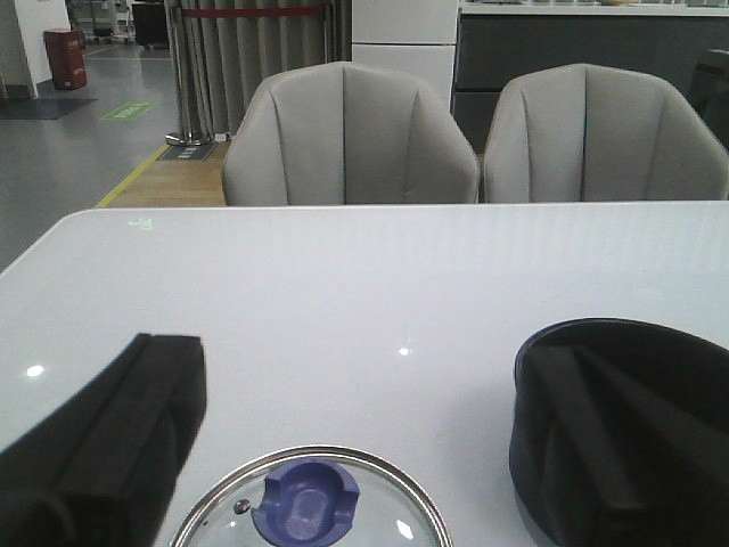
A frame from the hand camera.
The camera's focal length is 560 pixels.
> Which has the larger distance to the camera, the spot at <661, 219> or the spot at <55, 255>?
spot at <661, 219>
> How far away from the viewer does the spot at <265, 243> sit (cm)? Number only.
74.9
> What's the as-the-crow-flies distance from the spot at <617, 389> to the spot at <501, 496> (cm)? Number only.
33.6
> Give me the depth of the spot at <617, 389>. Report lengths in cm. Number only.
8.8
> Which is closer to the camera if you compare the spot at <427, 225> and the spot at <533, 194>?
spot at <427, 225>
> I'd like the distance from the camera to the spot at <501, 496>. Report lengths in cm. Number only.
38.5
